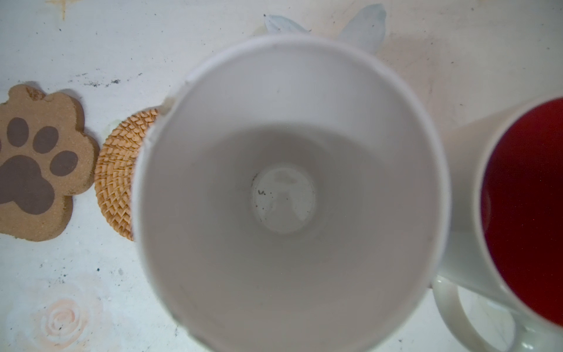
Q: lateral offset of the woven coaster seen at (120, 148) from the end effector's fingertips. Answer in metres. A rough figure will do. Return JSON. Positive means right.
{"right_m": -0.13}
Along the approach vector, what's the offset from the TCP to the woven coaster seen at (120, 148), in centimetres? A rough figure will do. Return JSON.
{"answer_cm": 10}
